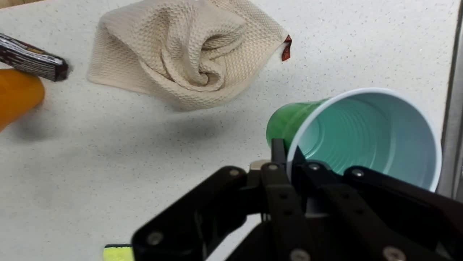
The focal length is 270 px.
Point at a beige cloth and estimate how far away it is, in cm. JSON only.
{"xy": [182, 50], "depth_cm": 32.2}
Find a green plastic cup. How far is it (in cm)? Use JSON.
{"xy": [364, 128], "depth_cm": 21.4}
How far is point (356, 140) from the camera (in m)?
0.226
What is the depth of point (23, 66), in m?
0.355
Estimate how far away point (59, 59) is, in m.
0.367
